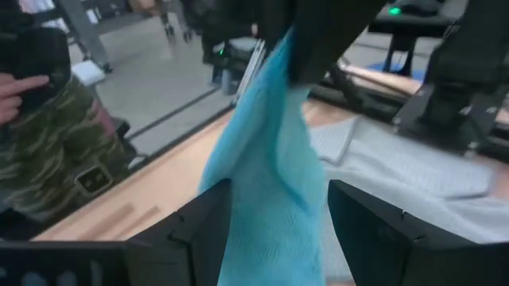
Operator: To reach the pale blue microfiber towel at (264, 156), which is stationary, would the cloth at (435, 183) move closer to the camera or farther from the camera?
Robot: Closer
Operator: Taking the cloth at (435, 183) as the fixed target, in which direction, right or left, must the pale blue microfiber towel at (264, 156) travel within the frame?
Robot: Right
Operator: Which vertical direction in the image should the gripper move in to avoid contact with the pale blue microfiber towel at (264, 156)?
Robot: Down
